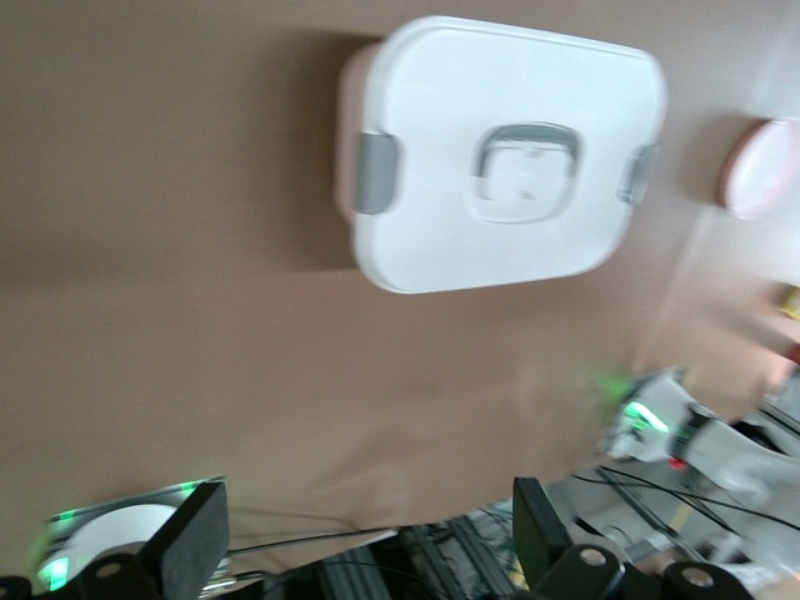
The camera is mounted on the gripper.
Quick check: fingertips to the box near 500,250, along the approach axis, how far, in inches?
about 13.4 inches
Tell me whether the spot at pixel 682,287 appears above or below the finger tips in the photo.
above
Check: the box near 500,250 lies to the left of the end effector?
no
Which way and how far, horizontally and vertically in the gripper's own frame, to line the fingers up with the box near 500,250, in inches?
right by 4.3 inches, then up by 3.5 inches
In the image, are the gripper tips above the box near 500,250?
no
